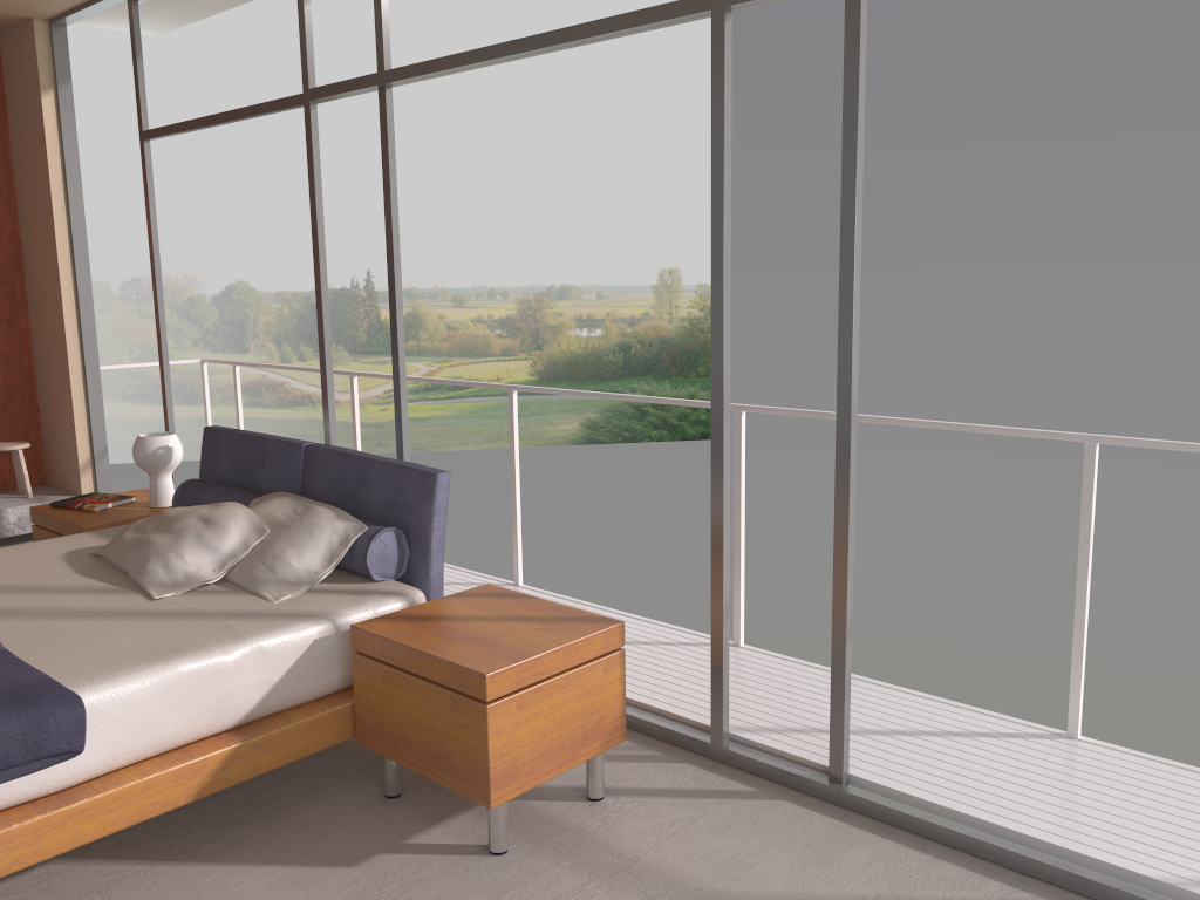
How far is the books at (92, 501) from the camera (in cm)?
496.0
